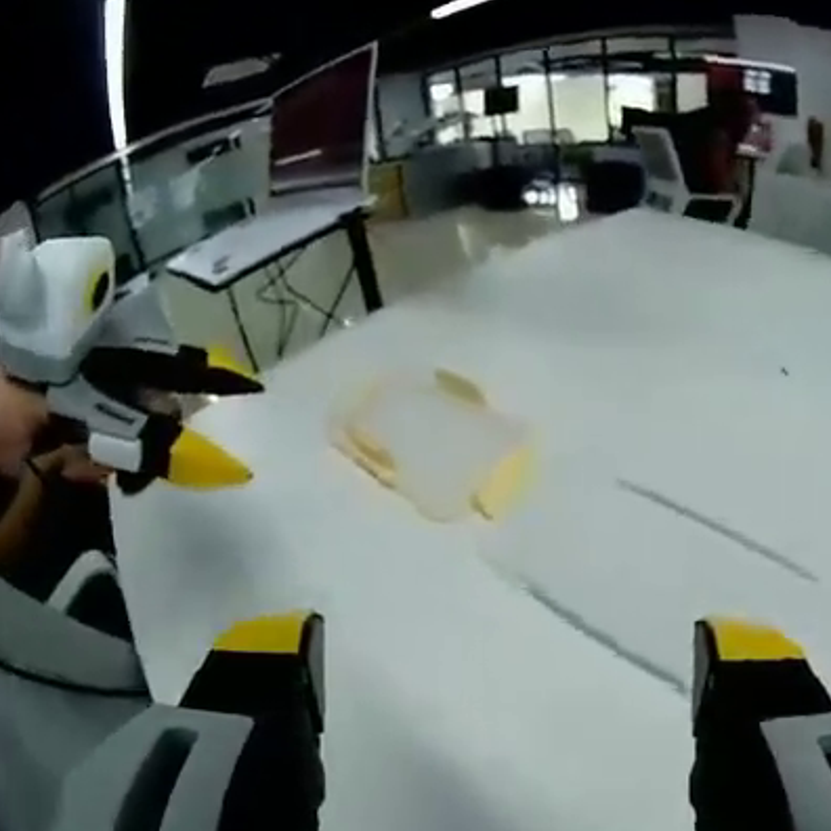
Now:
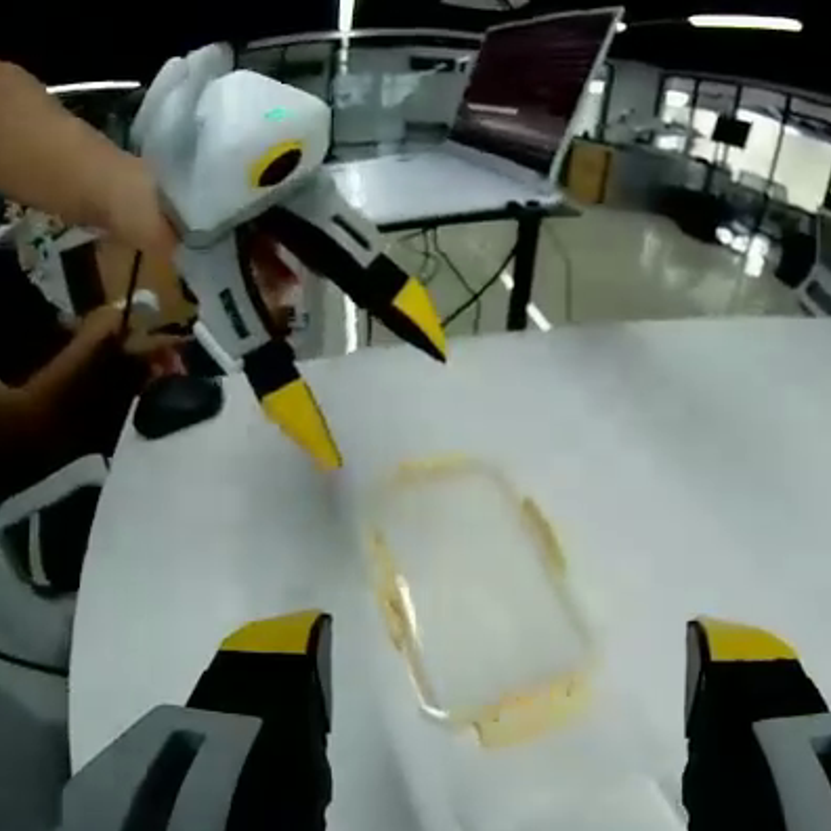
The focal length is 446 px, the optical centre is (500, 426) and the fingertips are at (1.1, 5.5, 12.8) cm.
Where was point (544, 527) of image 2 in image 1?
[468, 389]
